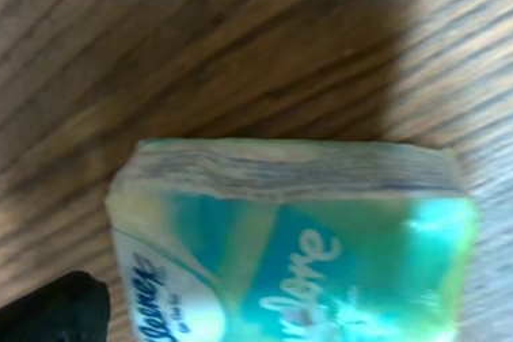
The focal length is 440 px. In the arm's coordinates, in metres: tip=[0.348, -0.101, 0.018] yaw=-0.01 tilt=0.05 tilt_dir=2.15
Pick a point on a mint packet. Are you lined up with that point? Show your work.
Mint packet: pixel (292, 242)
Where the gripper would land: (309, 297)
Error right in the picture ~ -0.003 m
Error up in the picture ~ 0.018 m
Picture right, in the arm's axes = (cos(yaw), sin(yaw)) = (cos(-0.01), sin(-0.01)) = (1.000, -0.010)
Picture up, in the arm's axes = (-sin(yaw), cos(yaw)) = (0.010, 1.000)
Move = error right * picture right + error up * picture up = -0.003 * (1.000, -0.010) + 0.018 * (0.010, 1.000) = (-0.003, 0.018) m
New position = tip + move = (0.348, -0.101) + (-0.003, 0.018) = (0.345, -0.083) m
Distance to move = sqrt((-0.003)**2 + 0.018**2) = 0.018 m
Lined up (within 0.02 m)? 0.018 < 0.02, so yes
